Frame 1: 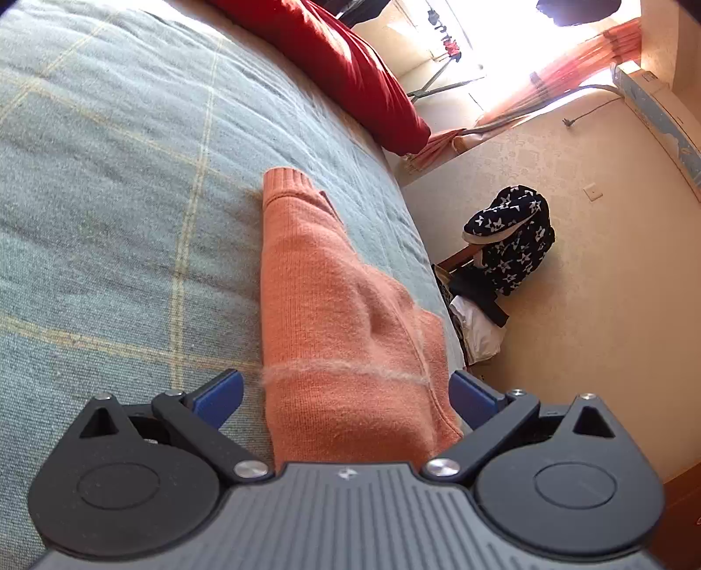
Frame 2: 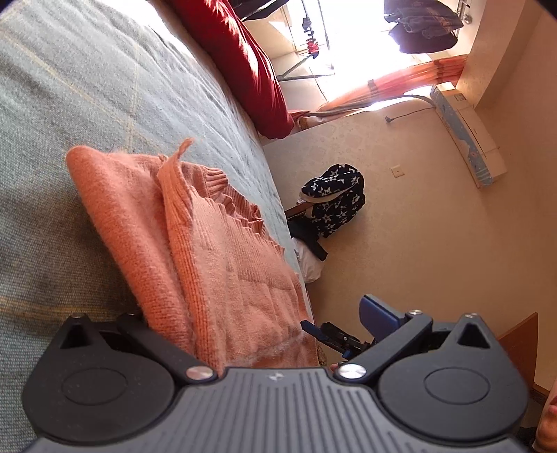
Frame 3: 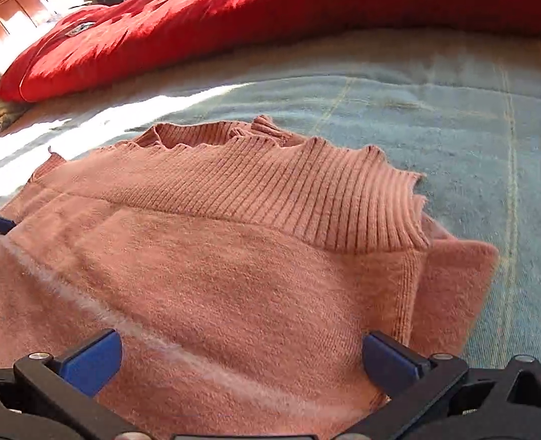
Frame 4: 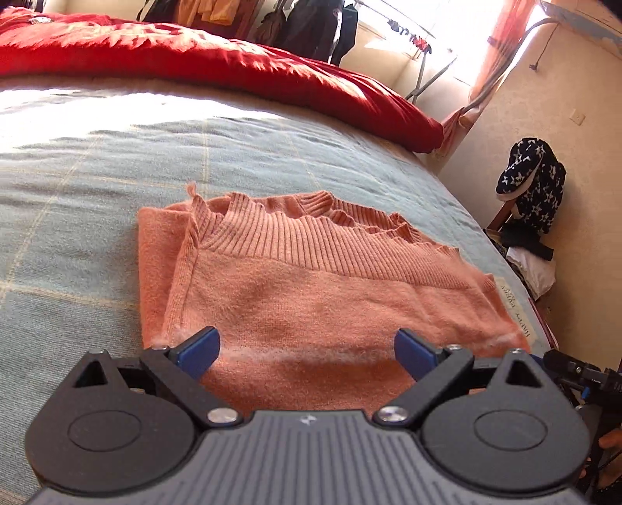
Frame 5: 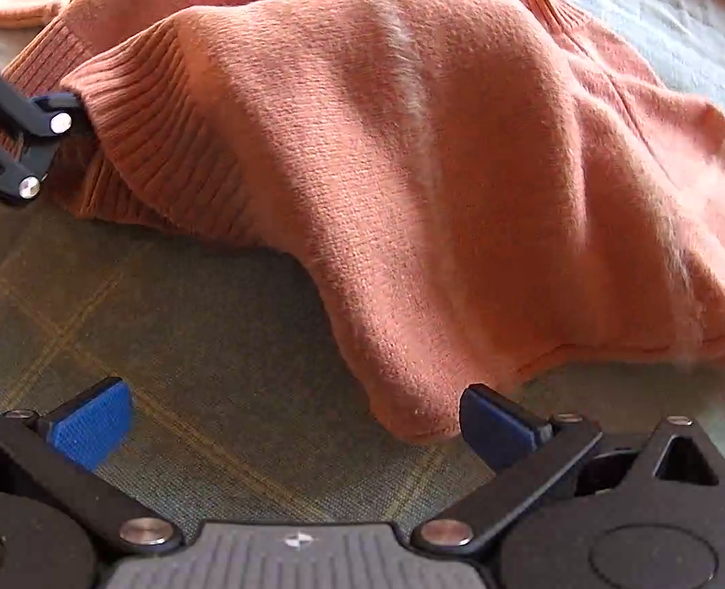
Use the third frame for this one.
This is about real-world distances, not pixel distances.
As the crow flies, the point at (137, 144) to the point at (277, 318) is 279mm.
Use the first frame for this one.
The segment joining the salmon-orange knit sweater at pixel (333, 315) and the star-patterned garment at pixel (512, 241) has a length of 1206mm.
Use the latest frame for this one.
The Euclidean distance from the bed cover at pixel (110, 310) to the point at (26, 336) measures 48mm.
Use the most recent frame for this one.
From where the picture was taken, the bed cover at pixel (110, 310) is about 217mm away.
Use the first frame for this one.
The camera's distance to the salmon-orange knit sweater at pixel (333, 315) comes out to 200mm.
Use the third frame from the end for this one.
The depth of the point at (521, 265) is 165mm.
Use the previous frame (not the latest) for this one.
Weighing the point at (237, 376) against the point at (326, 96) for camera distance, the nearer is the point at (237, 376).
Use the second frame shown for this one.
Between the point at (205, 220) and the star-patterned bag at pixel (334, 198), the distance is 1313mm.
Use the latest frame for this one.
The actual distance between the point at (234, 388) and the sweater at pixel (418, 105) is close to 133mm.
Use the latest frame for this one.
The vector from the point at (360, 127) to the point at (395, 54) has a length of 29mm.
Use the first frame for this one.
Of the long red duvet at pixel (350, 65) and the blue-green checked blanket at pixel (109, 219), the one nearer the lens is the blue-green checked blanket.
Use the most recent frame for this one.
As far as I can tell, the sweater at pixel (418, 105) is 165mm from the camera.
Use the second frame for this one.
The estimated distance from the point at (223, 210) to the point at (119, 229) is 190mm.
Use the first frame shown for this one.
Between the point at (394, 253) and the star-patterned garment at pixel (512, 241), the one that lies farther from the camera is the star-patterned garment at pixel (512, 241).
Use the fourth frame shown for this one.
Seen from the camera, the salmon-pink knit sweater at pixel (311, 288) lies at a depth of 227mm.
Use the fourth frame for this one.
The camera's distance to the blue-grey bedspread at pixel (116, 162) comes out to 261mm.
